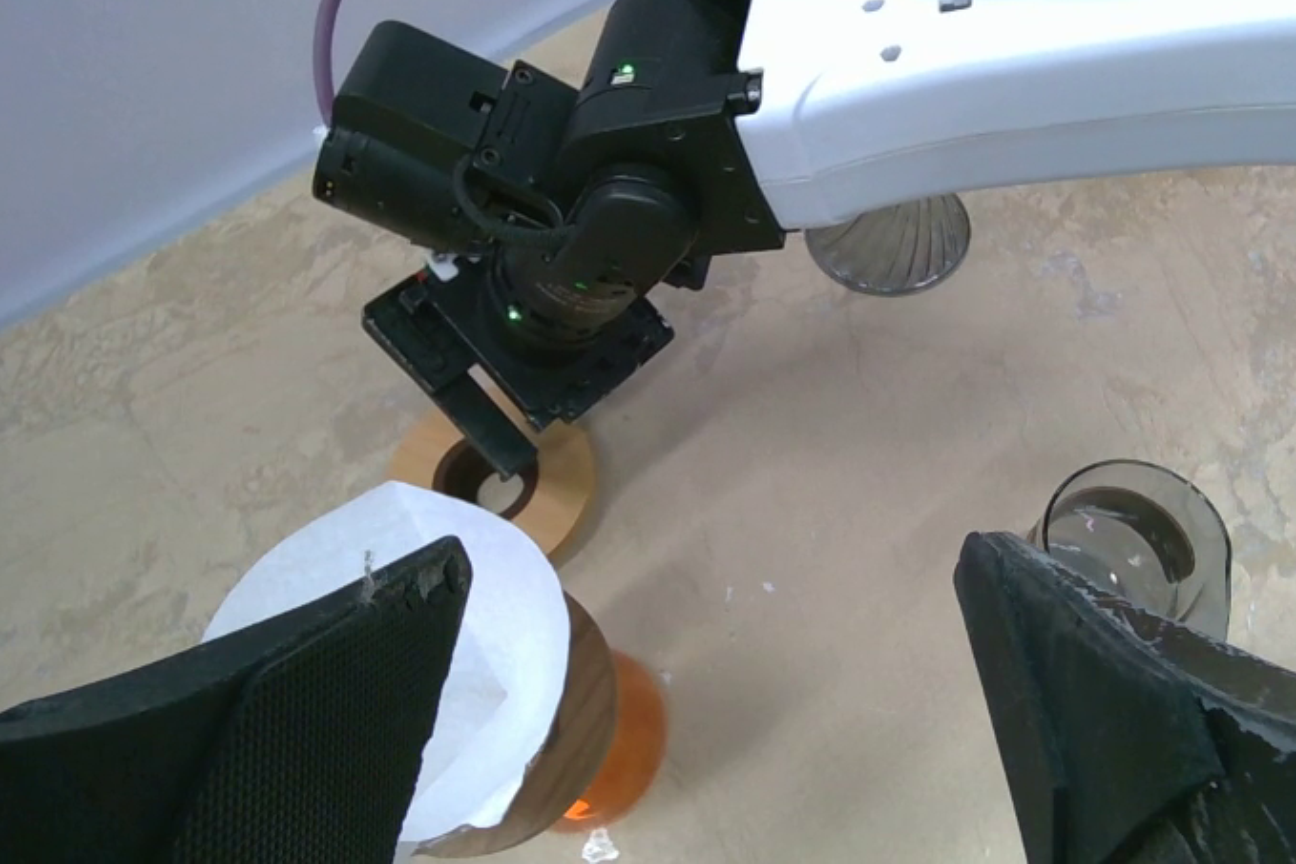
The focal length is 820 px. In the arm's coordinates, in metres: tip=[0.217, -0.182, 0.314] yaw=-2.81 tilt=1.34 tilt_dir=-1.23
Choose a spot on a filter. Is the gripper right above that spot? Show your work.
Filter: at (892, 252)
Spot straight below the gripper: (796, 753)
Gap right in the picture: about 0.069 m
Gap up in the picture: about 0.302 m
Picture right, in the arm's axes = (cos(yaw), sin(yaw)) = (cos(-2.81), sin(-2.81)) = (-0.946, -0.326)
Picture up, in the arm's axes = (-sin(yaw), cos(yaw)) = (0.326, -0.946)
Move = gap right * picture right + gap up * picture up = 0.069 * (-0.946, -0.326) + 0.302 * (0.326, -0.946) = (0.033, -0.308) m
Goal = tip + move = (0.217, -0.182) + (0.033, -0.308) = (0.250, -0.490) m
Distance to move = sqrt(0.033^2 + (-0.308)^2) = 0.310 m
Lined up (within 0.02 m)? 0.310 >= 0.02, so no
